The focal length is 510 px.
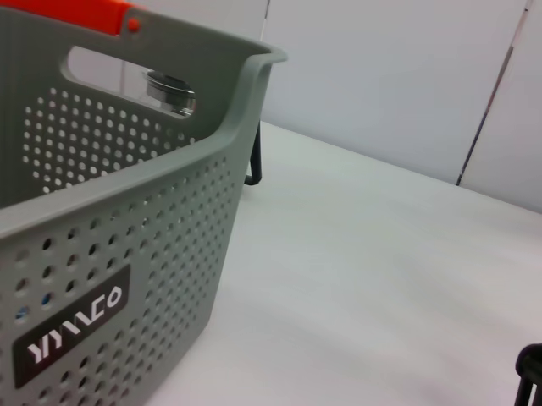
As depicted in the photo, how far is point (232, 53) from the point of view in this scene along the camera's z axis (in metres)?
0.325

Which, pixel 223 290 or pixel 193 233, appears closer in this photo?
pixel 193 233

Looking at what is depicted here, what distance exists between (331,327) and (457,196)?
1.500ft

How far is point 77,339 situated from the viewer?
19.3 centimetres

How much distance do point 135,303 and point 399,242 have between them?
40.5 cm

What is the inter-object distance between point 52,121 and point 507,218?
23.93 inches

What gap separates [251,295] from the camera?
0.415 meters

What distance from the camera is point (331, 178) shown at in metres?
0.723

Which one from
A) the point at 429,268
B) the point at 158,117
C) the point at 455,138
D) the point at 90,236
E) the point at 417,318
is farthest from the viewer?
the point at 455,138

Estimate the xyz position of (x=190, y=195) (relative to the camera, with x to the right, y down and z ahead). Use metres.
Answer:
(-0.035, -0.005, 0.242)

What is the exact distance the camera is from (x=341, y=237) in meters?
0.554

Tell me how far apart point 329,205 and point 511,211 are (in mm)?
313

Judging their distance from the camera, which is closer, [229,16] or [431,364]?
[431,364]

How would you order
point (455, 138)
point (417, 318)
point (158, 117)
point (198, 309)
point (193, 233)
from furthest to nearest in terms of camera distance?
point (455, 138)
point (417, 318)
point (158, 117)
point (198, 309)
point (193, 233)

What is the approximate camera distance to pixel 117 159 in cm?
39.1

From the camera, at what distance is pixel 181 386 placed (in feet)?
1.017

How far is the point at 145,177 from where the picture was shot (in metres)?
0.184

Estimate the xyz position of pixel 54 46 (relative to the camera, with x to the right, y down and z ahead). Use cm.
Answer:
(-15.4, -11.8, 38.0)

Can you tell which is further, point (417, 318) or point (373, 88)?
point (373, 88)

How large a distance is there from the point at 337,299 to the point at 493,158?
20.11 inches

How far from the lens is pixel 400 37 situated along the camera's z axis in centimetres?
81.8

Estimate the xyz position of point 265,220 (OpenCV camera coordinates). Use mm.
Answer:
(0, 15, 551)

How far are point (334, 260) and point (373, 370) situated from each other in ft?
0.499
